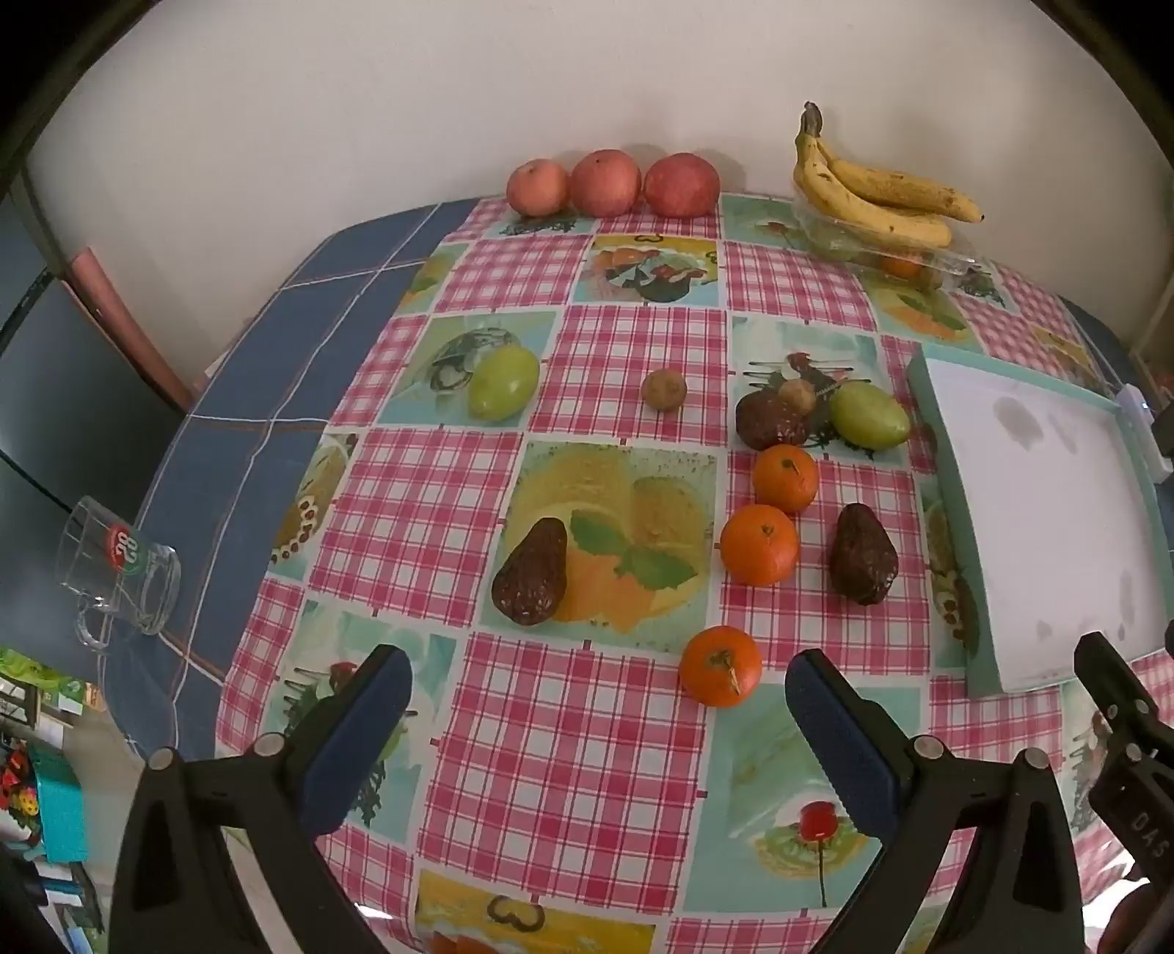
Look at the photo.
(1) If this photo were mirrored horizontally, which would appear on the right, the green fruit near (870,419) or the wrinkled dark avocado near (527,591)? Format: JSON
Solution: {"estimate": "the wrinkled dark avocado"}
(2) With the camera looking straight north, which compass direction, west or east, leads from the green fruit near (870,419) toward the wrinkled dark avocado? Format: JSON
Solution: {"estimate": "west"}
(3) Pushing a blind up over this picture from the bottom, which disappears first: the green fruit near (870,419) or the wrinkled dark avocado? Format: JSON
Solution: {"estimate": "the wrinkled dark avocado"}
